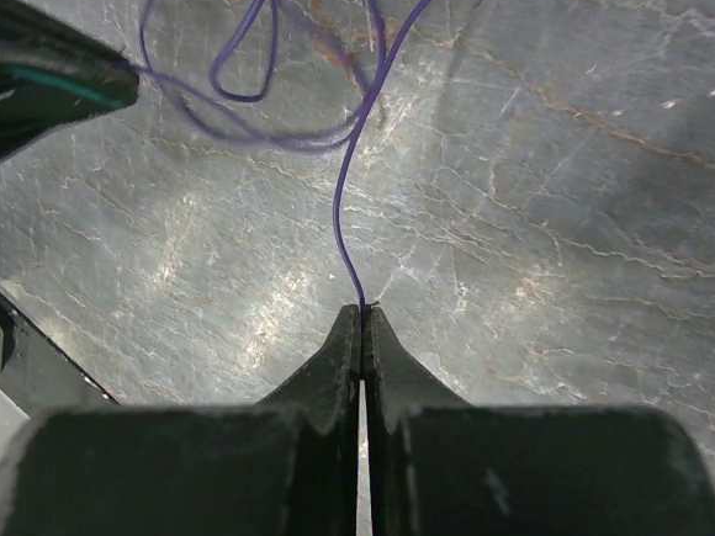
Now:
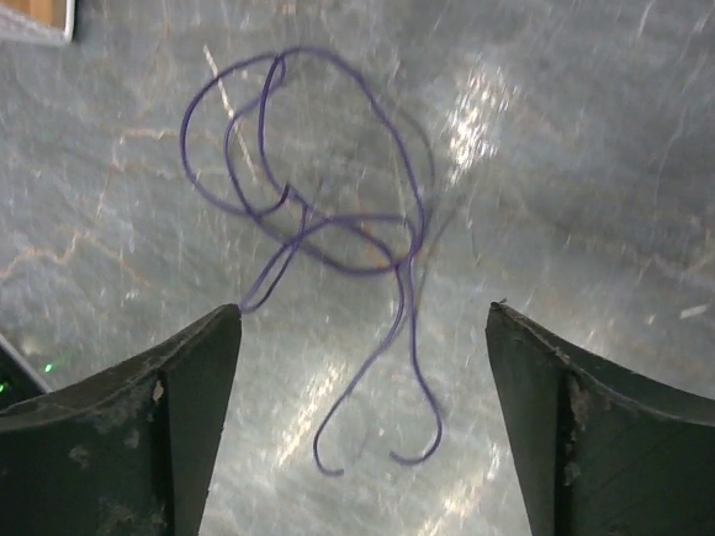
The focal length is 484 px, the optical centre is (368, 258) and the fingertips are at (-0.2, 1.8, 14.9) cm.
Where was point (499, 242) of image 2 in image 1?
[483, 11]
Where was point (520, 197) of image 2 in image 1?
out of view
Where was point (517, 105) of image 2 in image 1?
out of view
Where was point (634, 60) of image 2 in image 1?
out of view
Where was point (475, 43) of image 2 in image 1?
out of view
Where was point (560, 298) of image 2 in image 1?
[556, 88]
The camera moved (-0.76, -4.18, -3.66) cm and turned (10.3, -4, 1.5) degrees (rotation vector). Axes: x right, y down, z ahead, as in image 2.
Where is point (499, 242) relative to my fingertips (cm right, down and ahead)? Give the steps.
Match in image 1: (483, 11)
Lens distortion: small
Without the rotation = (483, 11) rotated by (-10.3, 4, -1.5) degrees = (505, 106)
Parallax in y = 106 - 242 = -136 px
Pixels from centre = 106 - 258 = -152 px
Depth = (focal length * move down - pixels from centre * move ahead) / parallax = (484 * (-4.18) - (-152) * (-3.66)) / (-136) = (-2023.12 - 556.32) / (-136) = -2579.44 / (-136) = 19.0 cm
Right of the camera = (x - centre x) * depth / focal length = (499 - 368) * 19.0 / 484 = 5.1 cm
Down from the camera = (y - centre y) * depth / focal length = (242 - 258) * 19.0 / 484 = -0.6 cm
Offset = (right, down, depth) - fingertips = (5.1, -0.6, 19.0) - (-0.2, 1.8, 14.9) = (5.3, -2.4, 4.1) cm
Would the fingertips close on that exact spot? no
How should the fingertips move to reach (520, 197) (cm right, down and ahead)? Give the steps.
Match in image 1: out of view, so can't triangulate
Depth by eye ≈ 17.7 cm
Right of the camera = (x - centre x) * depth / focal length = (520 - 368) * 17.7 / 484 = 5.6 cm
Down from the camera = (y - centre y) * depth / focal length = (197 - 258) * 17.7 / 484 = -2.2 cm
Offset = (right, down, depth) - fingertips = (5.6, -2.2, 17.7) - (-0.2, 1.8, 14.9) = (5.8, -4.0, 2.8) cm
Would the fingertips close on that exact spot? no
